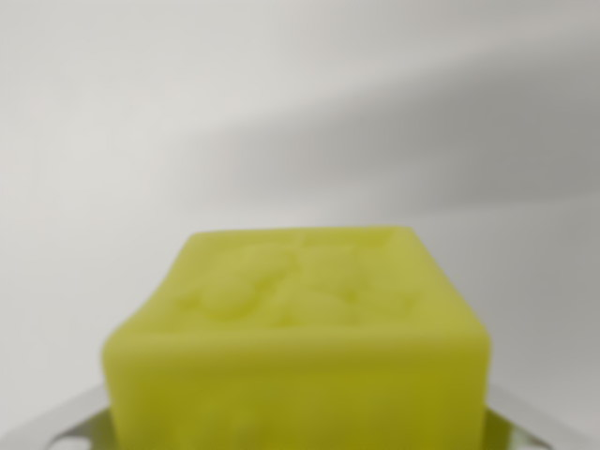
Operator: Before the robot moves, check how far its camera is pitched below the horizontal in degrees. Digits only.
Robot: 74
